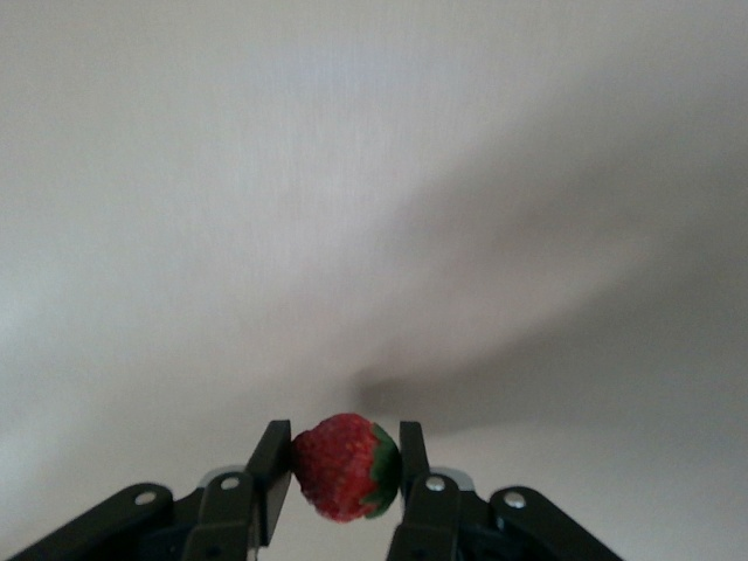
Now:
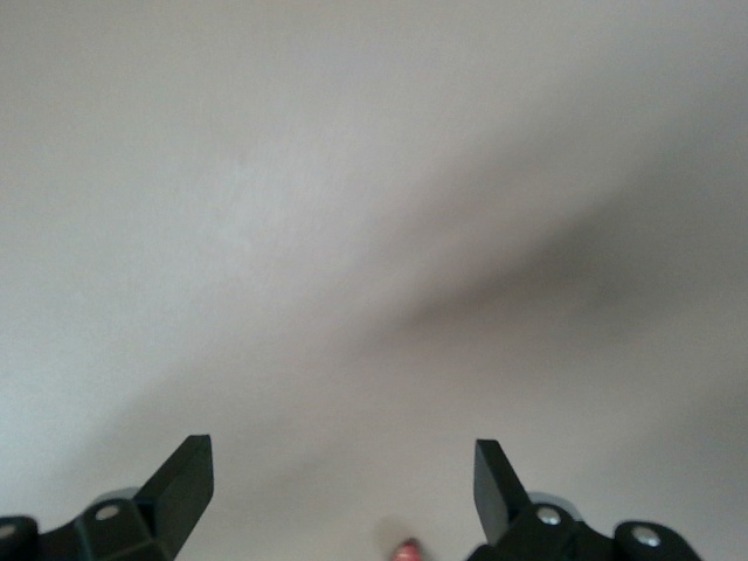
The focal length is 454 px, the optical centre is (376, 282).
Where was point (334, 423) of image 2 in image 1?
[367, 311]
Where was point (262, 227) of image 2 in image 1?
out of view
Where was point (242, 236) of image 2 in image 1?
out of view
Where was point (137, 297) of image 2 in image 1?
[62, 83]
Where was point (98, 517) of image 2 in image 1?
on the gripper
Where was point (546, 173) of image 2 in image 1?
out of view
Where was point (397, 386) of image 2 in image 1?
[484, 244]
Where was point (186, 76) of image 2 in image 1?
out of view
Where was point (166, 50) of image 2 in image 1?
out of view
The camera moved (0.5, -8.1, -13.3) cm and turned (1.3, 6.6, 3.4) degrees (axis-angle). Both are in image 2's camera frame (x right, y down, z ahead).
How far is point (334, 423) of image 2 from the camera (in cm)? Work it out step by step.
Same point in image 1: (367, 311)
Lens distortion: small
Without the rotation = (367, 311) rotated by (-1.3, -6.6, -3.4) degrees = (316, 324)
Shift in y = 324 - 423 = -99 px
Pixels from centre = 324 - 282 = 42 px
Depth = (focal length · move down - pixels from centre · move ahead) / shift = (454 · (-8.1) - 42 · (-13.3)) / (-99) = (-3677.4 - (-558.6)) / (-99) = -3118.8 / (-99) = 31.5 cm
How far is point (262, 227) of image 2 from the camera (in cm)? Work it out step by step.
Same point in image 1: out of view, so can't triangulate
Estimated depth ≈ 28.8 cm
